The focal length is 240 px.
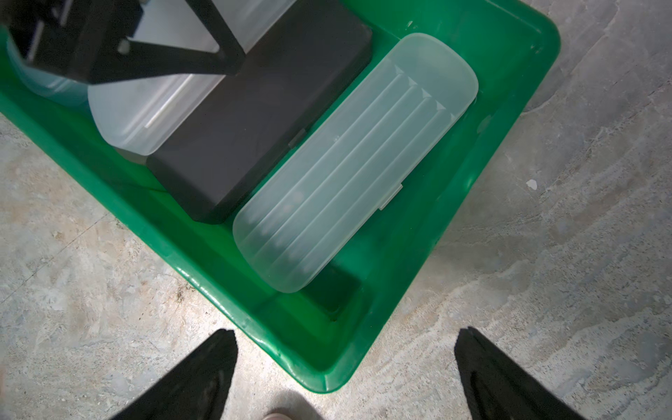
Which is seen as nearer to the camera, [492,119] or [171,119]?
[492,119]

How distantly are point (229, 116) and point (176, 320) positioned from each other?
0.536ft

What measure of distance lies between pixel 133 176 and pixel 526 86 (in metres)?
0.267

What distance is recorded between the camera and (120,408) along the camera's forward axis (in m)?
0.193

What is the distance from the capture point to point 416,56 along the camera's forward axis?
0.196 m

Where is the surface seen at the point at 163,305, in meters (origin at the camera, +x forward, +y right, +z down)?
(0.200, -0.150, 0.078)

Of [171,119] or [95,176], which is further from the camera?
[171,119]

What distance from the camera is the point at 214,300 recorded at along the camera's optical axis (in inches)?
5.22

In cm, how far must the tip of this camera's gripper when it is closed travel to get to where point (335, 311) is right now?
9.9

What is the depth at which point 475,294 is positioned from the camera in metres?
0.185

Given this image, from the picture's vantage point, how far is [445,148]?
19.5cm

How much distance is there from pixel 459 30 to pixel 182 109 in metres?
0.219

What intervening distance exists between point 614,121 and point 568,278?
12.6 centimetres

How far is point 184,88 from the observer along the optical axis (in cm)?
17.7

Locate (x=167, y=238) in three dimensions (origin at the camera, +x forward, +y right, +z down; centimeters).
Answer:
(13.9, -10.2, 1.7)

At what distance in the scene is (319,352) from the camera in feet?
0.470

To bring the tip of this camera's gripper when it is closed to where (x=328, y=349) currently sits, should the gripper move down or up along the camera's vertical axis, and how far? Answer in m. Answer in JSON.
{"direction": "down", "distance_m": 0.032}

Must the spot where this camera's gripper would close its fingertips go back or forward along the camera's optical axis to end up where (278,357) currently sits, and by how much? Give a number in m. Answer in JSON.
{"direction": "forward", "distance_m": 0.033}

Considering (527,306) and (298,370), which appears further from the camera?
(527,306)

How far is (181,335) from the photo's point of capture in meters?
0.196

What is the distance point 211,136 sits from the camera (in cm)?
18.5

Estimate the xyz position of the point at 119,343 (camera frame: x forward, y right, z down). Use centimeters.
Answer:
(19.9, -18.7, 10.7)

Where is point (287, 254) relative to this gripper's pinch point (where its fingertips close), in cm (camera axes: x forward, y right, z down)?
(8.4, -4.1, -1.7)

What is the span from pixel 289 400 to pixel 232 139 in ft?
0.648

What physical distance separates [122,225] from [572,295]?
376 millimetres
